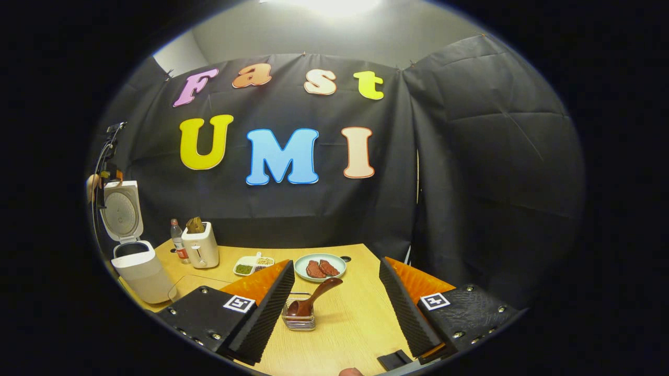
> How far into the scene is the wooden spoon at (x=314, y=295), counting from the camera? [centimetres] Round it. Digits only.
28
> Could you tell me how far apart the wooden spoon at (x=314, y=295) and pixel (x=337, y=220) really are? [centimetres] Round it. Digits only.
58
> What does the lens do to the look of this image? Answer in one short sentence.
The wide fisheye lens curves the scene and leaves black around the edges.
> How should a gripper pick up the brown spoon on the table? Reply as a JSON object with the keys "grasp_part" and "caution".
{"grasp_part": "the raised handle", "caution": "lift it gently so the small clear container it rests on doesn't tip over"}
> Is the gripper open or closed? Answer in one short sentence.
The gripper is open.
